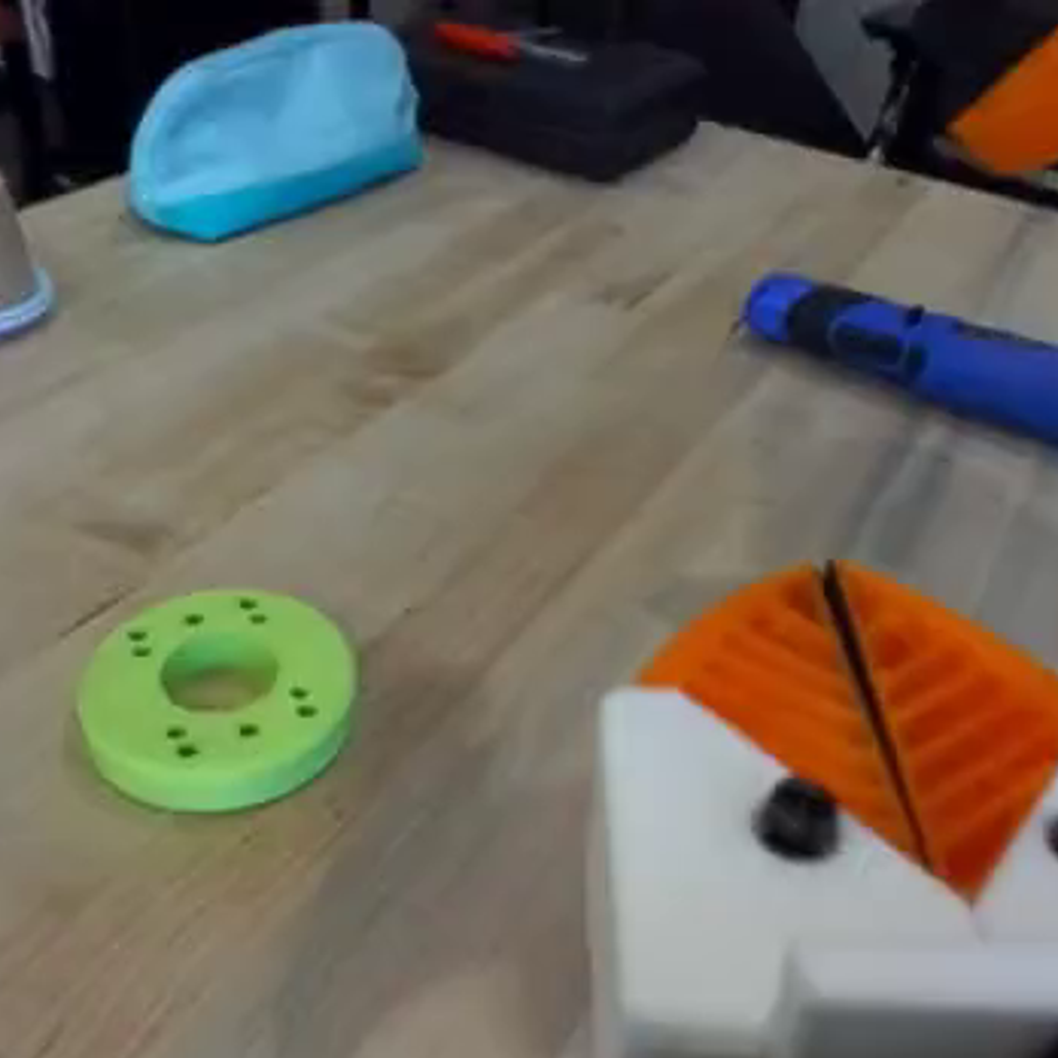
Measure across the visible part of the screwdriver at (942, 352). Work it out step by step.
Physical span ≈ 4.4 cm
Endpoints: (928, 402), (953, 317)
Span in pixels = sqrt((953 - 928)^2 + (402 - 317)^2) = 89 px
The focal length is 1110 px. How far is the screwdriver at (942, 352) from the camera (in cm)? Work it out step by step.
Distance from the camera = focal length * physical span / span in pixels = 1110 * 4.4 / 89 = 54.9 cm
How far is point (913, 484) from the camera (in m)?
0.53
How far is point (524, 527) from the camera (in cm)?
47.2
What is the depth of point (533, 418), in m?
0.54
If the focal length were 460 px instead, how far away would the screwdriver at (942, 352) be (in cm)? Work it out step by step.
Distance from the camera = focal length * physical span / span in pixels = 460 * 4.4 / 89 = 22.7 cm
